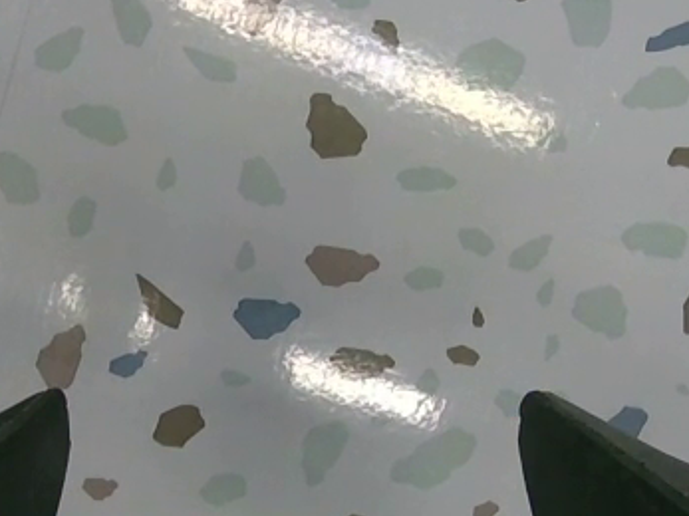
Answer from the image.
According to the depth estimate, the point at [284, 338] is 229 mm from the camera.
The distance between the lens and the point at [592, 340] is 245 mm.
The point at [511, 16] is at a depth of 223 mm.
